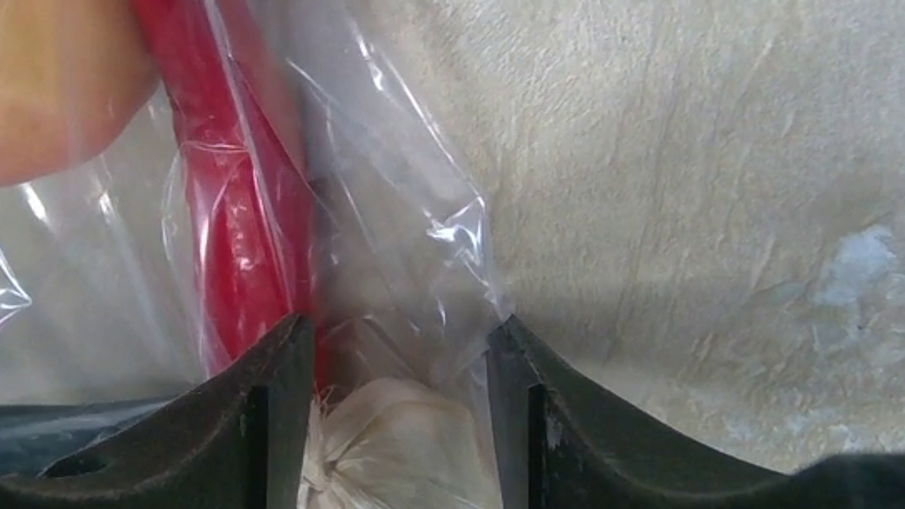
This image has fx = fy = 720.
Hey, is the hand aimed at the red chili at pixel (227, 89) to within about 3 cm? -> no
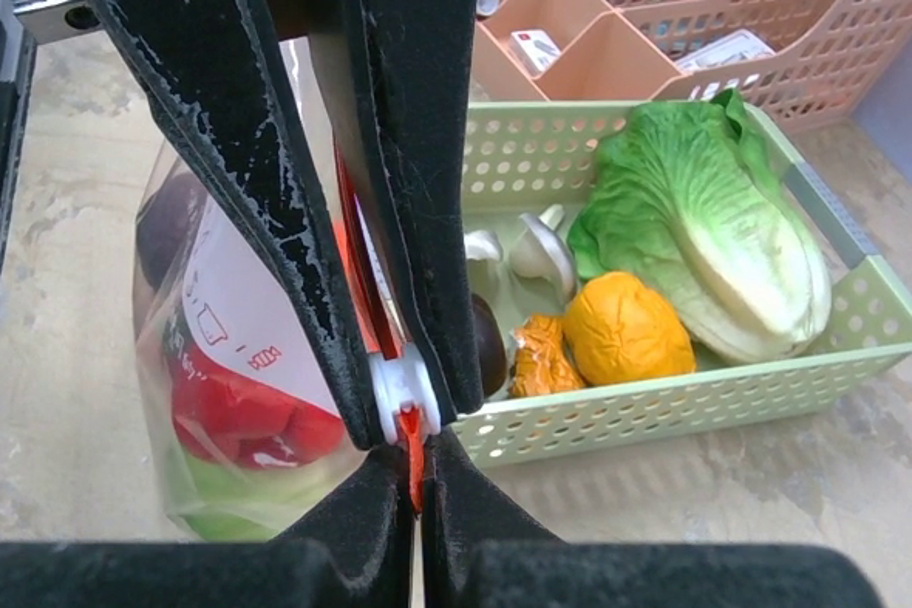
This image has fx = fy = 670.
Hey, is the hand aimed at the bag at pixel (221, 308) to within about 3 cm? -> no
